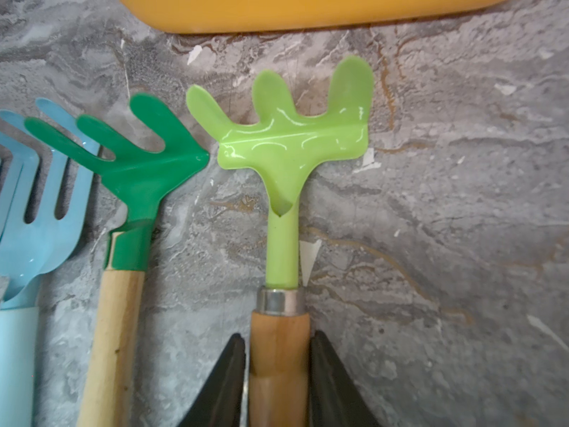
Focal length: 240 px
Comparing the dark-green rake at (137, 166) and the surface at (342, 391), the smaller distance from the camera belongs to the surface at (342, 391).
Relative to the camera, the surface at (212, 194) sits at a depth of 13 centimetres.
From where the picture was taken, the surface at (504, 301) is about 9 centimetres away.
